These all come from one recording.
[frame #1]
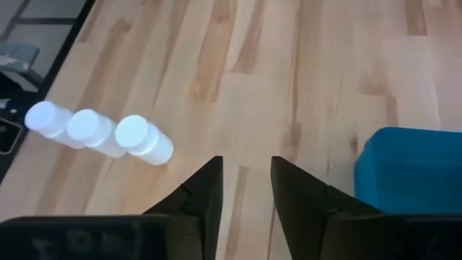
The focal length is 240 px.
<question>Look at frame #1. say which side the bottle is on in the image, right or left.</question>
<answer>left</answer>
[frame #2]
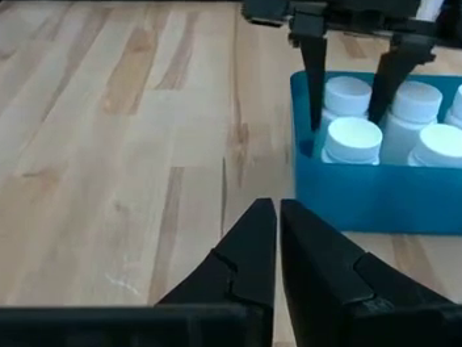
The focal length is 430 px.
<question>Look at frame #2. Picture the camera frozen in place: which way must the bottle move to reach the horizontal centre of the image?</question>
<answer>left</answer>
